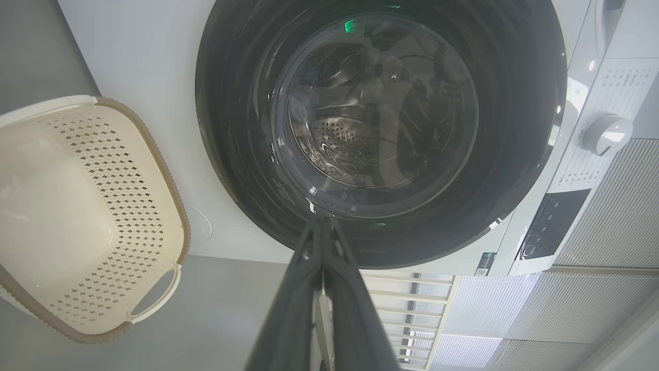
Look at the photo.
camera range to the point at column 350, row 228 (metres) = 0.43
